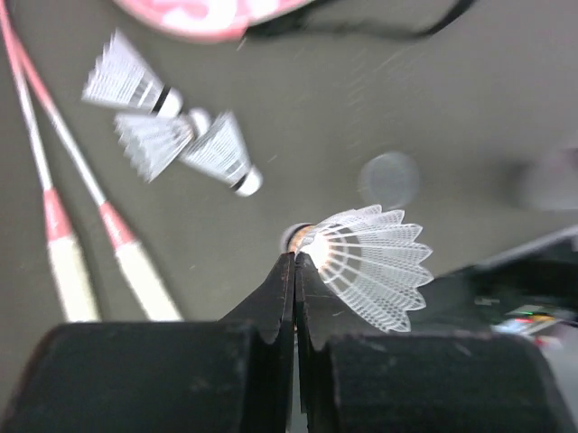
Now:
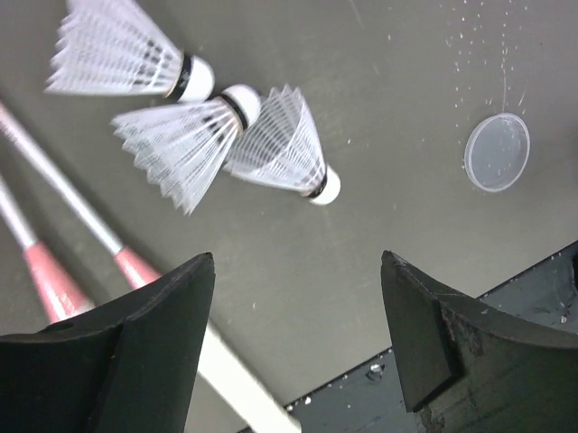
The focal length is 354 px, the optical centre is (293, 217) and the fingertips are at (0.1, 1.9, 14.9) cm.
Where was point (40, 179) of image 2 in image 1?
[63, 150]
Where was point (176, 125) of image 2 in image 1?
[150, 126]
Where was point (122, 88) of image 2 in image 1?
[122, 103]
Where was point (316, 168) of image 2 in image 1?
[238, 165]
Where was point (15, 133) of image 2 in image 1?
[57, 120]
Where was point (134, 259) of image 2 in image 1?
[111, 210]
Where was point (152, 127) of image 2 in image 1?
[136, 127]
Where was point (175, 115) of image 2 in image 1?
[152, 122]
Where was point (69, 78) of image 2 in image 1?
[93, 93]
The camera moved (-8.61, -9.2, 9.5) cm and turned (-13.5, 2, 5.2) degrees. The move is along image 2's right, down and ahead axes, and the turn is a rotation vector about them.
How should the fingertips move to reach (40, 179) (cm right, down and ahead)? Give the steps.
Match in image 1: (63, 150)
Lens distortion: small
Corrected for the turn = (63, 150) rotated by (13.5, -2, -5.2) degrees = (18, 80)
Parallax in y = 80 - 179 = -99 px
Pixels from centre = 80 - 217 = -137 px
Depth = (focal length * move down - pixels from centre * move ahead) / parallax = (354 * (-9.2) - (-137) * 9.5) / (-99) = (-3256.8 - (-1301.5)) / (-99) = -1955.3 / (-99) = 19.8 cm
Right of the camera ≈ -14.4 cm
Down from the camera ≈ -2.2 cm
Offset = (right, down, depth) - fingertips = (-14.4, -2.2, 19.8) - (0.1, 1.9, 14.9) = (-14.5, -4.1, 4.9) cm
Between the fingers? no
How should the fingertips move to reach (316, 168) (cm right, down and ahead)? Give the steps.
Match in image 1: (238, 165)
Lens distortion: small
Corrected for the turn = (238, 165) rotated by (13.5, -2, -5.2) degrees = (212, 81)
Parallax in x = 212 - 316 = -104 px
Pixels from centre = 212 - 293 = -81 px
Depth = (focal length * move right - pixels from centre * move ahead) / parallax = (354 * (-8.61) - (-81) * 9.5) / (-104) = (-3047.94 - (-769.5)) / (-104) = -2278.44 / (-104) = 21.9 cm
Right of the camera = (x - centre x) * depth / focal length = (316 - 293) * 21.9 / 354 = 1.4 cm
Down from the camera = (y - centre y) * depth / focal length = (168 - 217) * 21.9 / 354 = -3.0 cm
Offset = (right, down, depth) - fingertips = (1.4, -3.0, 21.9) - (0.1, 1.9, 14.9) = (1.3, -4.9, 7.0) cm
Between the fingers? no
